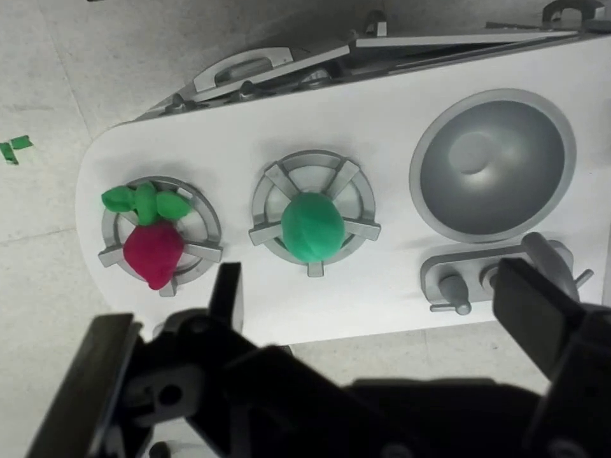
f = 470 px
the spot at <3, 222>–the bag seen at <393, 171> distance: not in view
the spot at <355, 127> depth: 46.4cm
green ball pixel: <314, 228>
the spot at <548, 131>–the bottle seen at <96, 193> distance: bottle not visible
